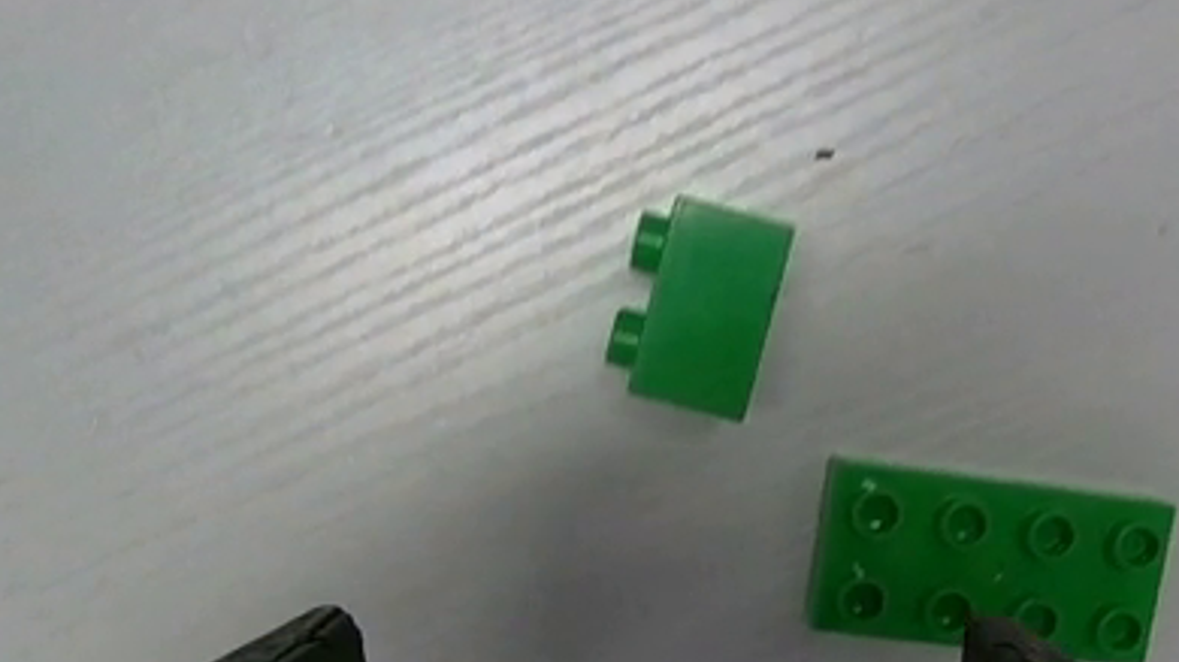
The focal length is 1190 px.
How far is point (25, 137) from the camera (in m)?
0.20
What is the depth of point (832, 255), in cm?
21.3
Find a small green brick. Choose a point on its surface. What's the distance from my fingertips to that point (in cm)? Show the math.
Where the fingertips would meet: pixel (656, 641), depth ~ 14.9 cm
Small green brick: pixel (926, 554), depth ~ 21.5 cm
Ahead = object depth - fingertip depth = 21.5 - 14.9 = 6.6 cm
Right of the fingertips ~ 4.6 cm
Down from the fingertips ~ -0.8 cm
Total distance = sqrt(ahead**2 + right**2 + down**2) = sqrt(6.6**2 + 4.6**2 + (-0.8)**2) = 8.1 cm
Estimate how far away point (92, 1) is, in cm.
20.0
